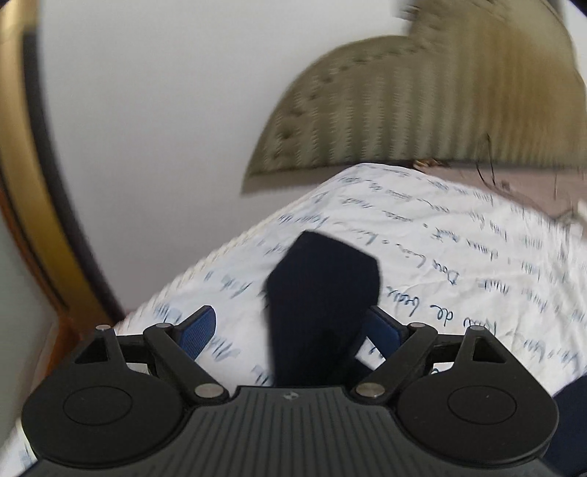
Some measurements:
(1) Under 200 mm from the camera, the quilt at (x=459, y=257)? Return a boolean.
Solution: False
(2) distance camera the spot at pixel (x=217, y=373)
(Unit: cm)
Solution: 16.4 cm
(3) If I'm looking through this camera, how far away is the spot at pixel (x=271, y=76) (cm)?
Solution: 53.7 cm
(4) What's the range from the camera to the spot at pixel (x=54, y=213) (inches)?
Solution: 15.3 in
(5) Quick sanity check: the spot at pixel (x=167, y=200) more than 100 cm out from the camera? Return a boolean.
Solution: False
